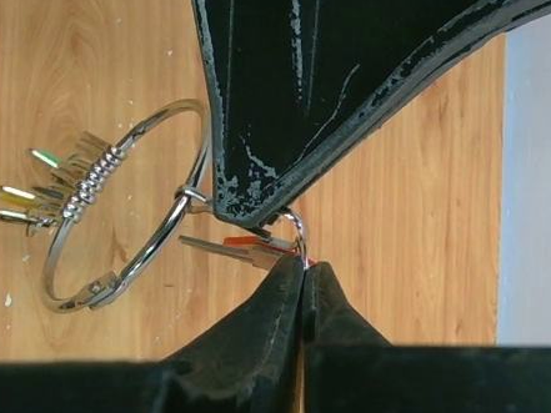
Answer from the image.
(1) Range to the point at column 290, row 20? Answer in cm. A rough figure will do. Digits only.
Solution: 11
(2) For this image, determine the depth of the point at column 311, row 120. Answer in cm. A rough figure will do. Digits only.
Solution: 12
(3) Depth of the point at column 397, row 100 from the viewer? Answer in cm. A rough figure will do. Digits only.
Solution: 12
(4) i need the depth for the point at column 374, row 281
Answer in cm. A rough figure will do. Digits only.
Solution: 53
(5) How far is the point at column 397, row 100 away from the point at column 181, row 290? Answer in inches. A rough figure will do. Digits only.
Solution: 12
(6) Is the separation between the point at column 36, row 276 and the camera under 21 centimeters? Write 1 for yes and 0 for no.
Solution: 0
